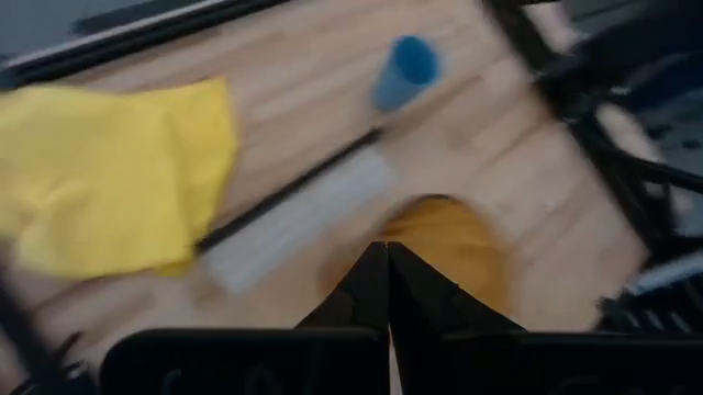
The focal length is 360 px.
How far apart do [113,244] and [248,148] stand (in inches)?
7.66

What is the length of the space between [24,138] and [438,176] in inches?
20.44

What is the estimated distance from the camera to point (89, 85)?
434 mm

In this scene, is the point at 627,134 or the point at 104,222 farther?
the point at 627,134

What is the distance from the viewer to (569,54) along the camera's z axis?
652 mm

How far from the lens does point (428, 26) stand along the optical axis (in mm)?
631

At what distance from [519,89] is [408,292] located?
0.705 metres

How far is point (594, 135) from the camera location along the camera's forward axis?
2.231 ft

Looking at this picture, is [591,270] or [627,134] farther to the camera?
[627,134]

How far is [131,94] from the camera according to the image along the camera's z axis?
0.447 metres

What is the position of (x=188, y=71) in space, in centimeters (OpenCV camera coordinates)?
(-22.4, -17.5, 47.7)

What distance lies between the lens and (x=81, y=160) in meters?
0.400

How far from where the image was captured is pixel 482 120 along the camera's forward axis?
2.050 ft

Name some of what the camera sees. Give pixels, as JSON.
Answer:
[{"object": "amber cup", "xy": [446, 247]}]

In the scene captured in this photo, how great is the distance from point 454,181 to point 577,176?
0.278 m

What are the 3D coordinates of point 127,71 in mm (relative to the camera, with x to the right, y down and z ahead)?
(-290, -166, 452)

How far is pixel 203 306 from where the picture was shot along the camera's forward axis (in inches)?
16.64

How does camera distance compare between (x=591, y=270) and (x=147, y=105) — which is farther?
(x=591, y=270)
